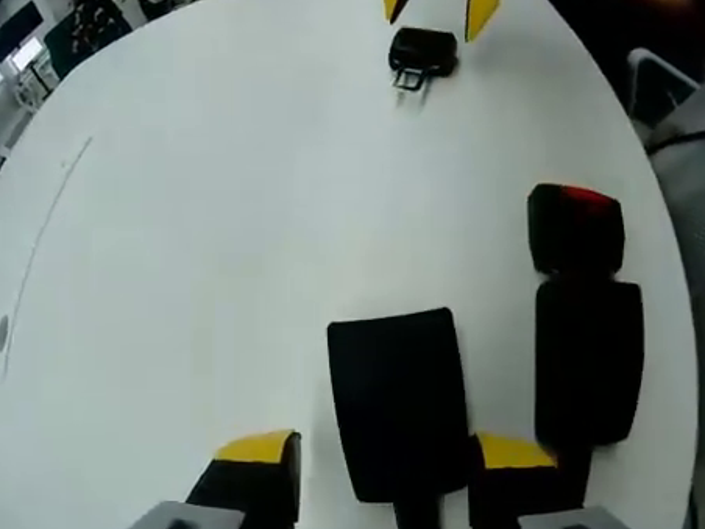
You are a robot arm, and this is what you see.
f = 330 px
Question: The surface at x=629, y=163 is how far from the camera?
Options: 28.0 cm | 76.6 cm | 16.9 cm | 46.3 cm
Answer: 16.9 cm

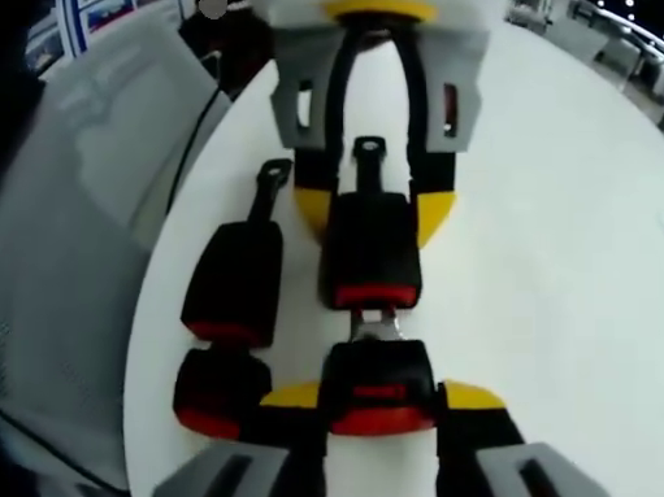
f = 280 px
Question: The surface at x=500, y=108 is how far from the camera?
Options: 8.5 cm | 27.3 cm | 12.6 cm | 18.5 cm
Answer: 27.3 cm

